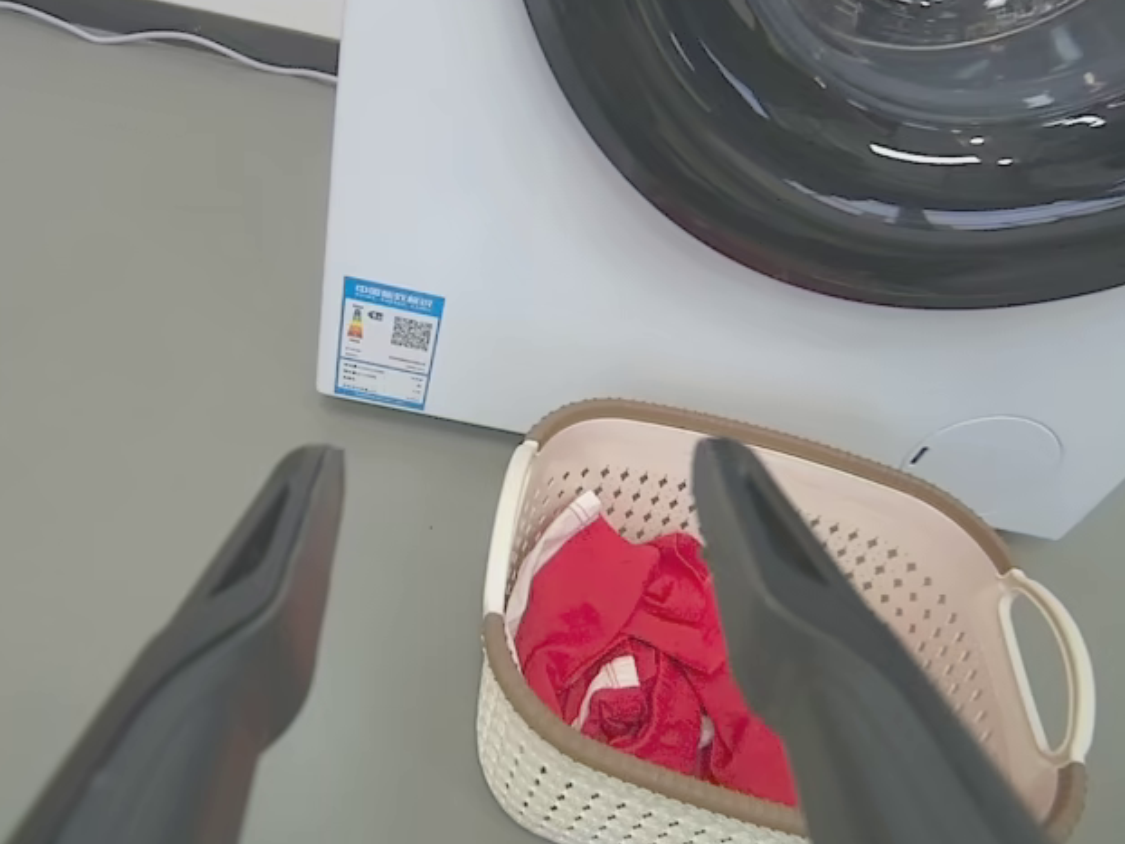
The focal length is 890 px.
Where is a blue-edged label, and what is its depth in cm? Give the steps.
Pixel: (393, 315)
Edge pixels: (341, 335), (433, 353)
Size in pixels = √((433 − 341)² + (353 − 335)²) = 94 px
Real size ≈ 6.2 cm
Depth = focal length × real size / size in pixels = 890 × 6.2 / 94 = 58.7 cm
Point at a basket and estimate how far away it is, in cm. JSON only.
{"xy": [617, 808], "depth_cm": 39.3}
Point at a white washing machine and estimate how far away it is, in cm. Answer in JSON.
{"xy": [923, 35], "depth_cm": 46.5}
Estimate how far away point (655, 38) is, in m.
0.441
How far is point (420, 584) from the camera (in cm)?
55.7
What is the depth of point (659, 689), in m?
0.499
